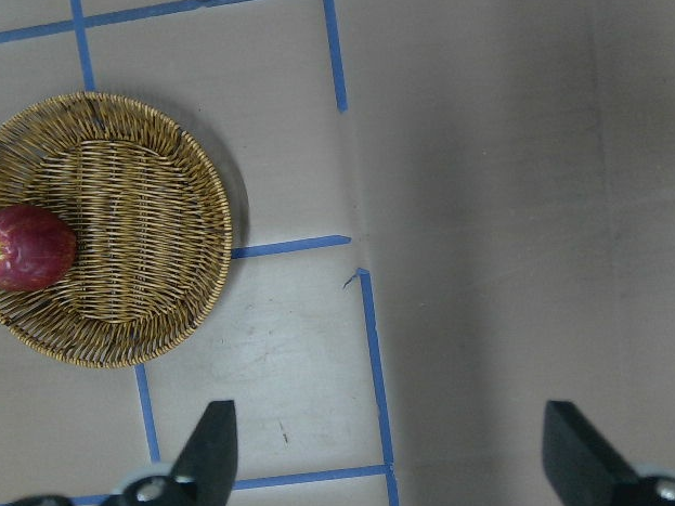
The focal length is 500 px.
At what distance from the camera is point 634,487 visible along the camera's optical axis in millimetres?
104

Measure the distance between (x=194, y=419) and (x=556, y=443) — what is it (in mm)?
436

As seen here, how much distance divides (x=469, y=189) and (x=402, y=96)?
0.11 m

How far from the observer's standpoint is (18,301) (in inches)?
19.18

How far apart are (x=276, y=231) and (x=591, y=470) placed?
0.39 m

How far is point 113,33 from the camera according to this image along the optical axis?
0.47 meters

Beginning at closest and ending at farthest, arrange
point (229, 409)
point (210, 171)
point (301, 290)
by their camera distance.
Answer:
point (229, 409), point (210, 171), point (301, 290)

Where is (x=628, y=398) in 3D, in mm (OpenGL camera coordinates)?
(286, -143, -490)

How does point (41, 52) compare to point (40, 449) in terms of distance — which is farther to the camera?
point (40, 449)

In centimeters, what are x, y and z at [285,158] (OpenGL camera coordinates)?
(-5.0, 9.0, -48.0)

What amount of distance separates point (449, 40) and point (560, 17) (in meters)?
0.10

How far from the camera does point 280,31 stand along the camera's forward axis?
18.52 inches

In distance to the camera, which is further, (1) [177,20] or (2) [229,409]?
(1) [177,20]

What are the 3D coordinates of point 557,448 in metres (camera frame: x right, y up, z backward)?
(0.059, -0.053, -0.135)

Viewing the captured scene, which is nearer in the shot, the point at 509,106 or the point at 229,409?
the point at 229,409

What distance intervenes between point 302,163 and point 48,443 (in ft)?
1.26

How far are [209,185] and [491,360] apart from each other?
1.043 ft

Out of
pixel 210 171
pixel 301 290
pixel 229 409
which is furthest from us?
pixel 301 290

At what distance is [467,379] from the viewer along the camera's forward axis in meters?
0.49

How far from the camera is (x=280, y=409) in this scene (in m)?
0.50

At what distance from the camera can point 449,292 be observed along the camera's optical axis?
0.49 m

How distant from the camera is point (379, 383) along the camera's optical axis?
49.6 centimetres

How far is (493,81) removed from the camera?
0.47 metres
